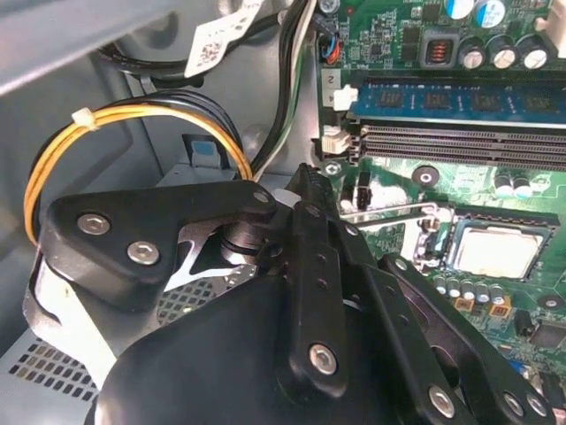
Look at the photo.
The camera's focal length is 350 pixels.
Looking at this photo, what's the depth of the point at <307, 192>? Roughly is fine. 0.14 m or so.
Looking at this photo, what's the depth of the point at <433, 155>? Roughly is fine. 0.15 m or so.
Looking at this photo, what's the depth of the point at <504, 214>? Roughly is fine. 0.16 m or so.
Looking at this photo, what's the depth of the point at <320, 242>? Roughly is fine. 0.10 m or so.
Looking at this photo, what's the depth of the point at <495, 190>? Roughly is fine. 0.15 m or so.
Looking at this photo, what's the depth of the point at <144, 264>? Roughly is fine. 0.07 m or so.
